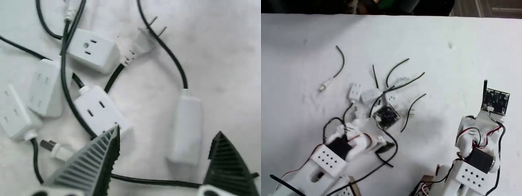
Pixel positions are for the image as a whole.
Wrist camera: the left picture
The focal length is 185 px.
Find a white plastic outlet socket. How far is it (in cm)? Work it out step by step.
Position in the image: (100, 110)
Edge pixels: (86, 123), (114, 103)
Apparent span = sqrt((114 - 86)^2 + (123 - 103)^2) = 34 px
True span ≈ 2.8 cm
Distance = focal length * true span / apparent span = 185 * 2.8 / 34 = 15.2 cm
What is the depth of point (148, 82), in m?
0.153
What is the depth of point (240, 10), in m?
0.148
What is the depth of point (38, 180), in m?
0.160
